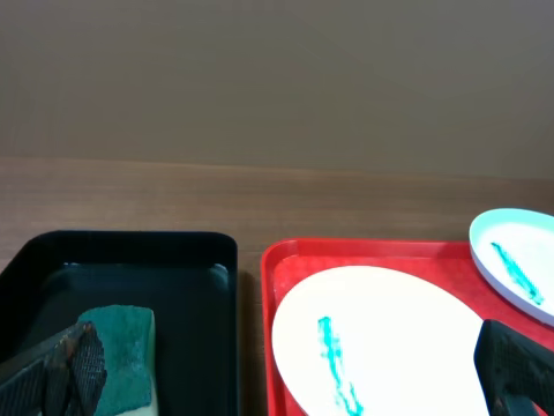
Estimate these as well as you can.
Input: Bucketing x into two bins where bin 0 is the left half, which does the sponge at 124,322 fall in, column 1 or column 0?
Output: column 0
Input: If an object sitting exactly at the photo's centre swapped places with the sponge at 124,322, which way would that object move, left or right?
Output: left
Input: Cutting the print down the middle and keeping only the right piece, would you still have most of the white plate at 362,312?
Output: yes
